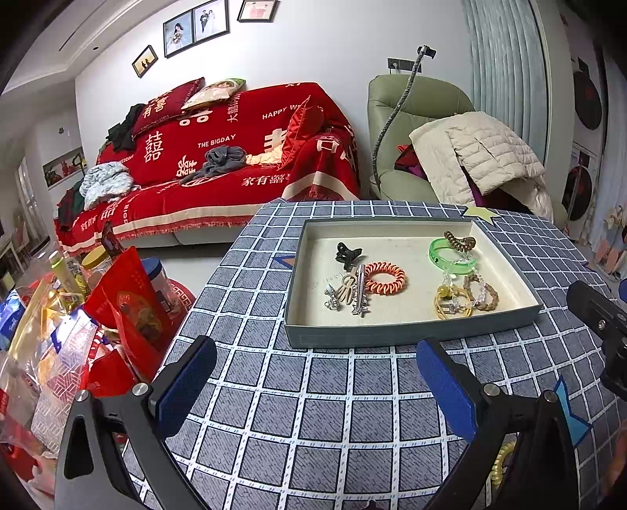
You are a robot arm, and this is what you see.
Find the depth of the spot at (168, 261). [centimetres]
138.0

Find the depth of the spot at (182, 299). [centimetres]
59.1

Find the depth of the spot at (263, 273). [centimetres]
32.3

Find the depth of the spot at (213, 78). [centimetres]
138.9

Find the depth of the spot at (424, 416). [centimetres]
15.6

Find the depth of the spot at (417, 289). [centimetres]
27.2

